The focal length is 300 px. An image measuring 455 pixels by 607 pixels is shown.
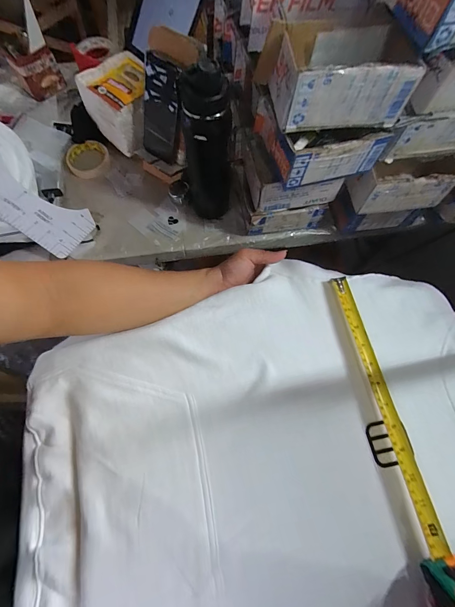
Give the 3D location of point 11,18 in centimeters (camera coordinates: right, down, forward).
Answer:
(-130.4, -171.9, 181.6)

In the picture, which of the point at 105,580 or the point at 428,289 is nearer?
the point at 105,580

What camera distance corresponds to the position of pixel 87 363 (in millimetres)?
389

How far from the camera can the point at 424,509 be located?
0.33m

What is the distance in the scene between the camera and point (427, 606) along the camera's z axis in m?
0.31

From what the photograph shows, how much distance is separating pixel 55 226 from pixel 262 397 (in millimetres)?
508

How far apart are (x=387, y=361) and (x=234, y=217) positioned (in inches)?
15.90

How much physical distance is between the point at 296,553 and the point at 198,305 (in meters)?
0.30

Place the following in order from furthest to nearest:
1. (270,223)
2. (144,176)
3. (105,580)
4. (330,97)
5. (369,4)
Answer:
(144,176)
(270,223)
(369,4)
(330,97)
(105,580)

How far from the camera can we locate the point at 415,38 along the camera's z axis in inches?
14.65

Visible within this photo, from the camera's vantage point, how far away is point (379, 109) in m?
0.38

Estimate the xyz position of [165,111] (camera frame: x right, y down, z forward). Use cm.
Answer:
(-11.4, -35.2, 55.2)

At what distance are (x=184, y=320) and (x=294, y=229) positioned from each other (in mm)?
344

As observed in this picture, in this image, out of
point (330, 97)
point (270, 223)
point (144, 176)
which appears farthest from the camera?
point (144, 176)

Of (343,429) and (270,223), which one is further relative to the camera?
(270,223)

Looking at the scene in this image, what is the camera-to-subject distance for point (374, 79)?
342mm

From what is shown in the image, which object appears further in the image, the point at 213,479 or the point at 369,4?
the point at 369,4

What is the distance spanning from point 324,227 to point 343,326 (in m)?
0.31

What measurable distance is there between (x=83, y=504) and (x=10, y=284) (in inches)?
9.81

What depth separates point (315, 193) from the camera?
1.757ft

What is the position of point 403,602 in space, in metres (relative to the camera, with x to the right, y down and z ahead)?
(0.181, 0.308, 0.311)

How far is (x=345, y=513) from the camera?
13.40 inches

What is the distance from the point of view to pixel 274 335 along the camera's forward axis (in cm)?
40.9
